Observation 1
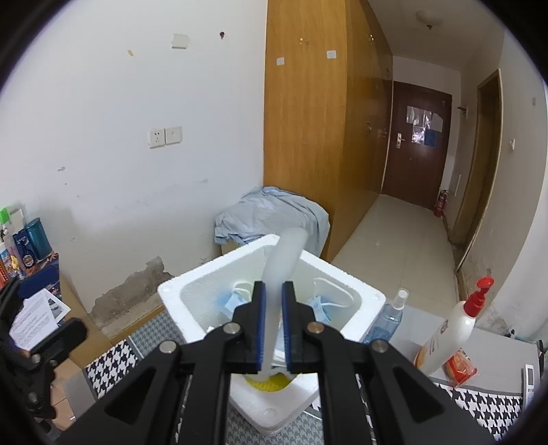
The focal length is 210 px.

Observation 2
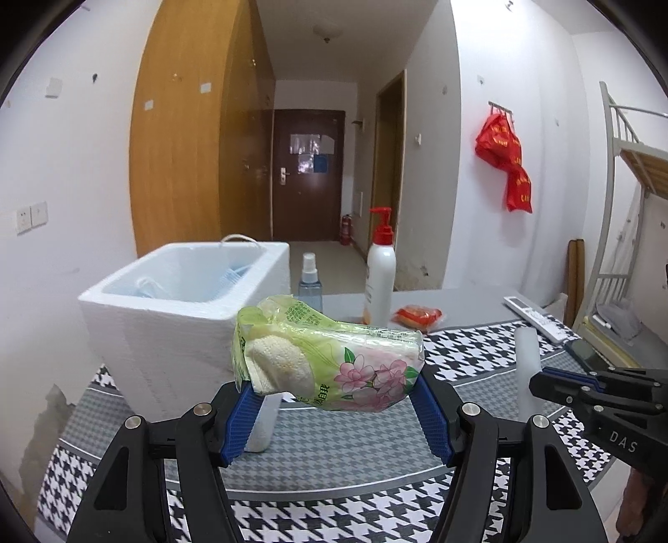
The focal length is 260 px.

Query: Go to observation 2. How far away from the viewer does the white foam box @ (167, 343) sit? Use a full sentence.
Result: The picture puts the white foam box @ (167, 343) at a depth of 15.1 centimeters.
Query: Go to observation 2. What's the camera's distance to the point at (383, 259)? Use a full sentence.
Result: The point at (383, 259) is at a depth of 35.0 centimeters.
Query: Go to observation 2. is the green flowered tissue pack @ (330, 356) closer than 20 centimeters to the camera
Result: Yes
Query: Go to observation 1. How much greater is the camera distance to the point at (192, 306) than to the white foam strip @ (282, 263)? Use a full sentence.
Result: The point at (192, 306) is farther from the camera than the white foam strip @ (282, 263) by 8.2 centimeters.
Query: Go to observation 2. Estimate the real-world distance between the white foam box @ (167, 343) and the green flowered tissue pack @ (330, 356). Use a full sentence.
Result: A straight line from the white foam box @ (167, 343) to the green flowered tissue pack @ (330, 356) would be 13.0 centimeters long.
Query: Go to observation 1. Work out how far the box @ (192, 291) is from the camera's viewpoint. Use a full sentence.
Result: The box @ (192, 291) is at a depth of 21.3 centimeters.
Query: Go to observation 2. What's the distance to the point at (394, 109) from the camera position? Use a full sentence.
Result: The range from the camera to the point at (394, 109) is 221.0 centimeters.
